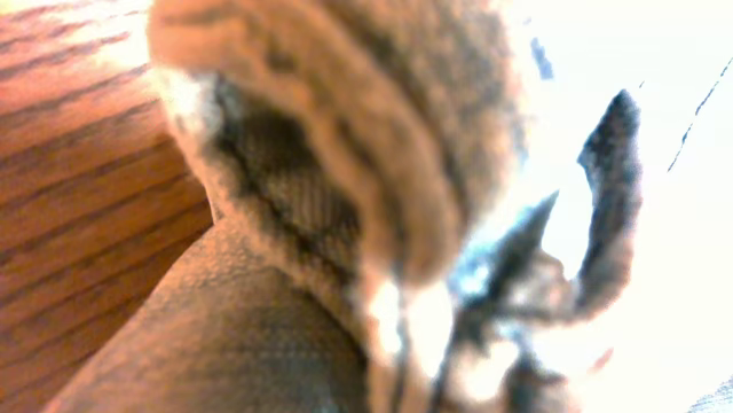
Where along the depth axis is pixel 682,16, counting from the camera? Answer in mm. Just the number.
167
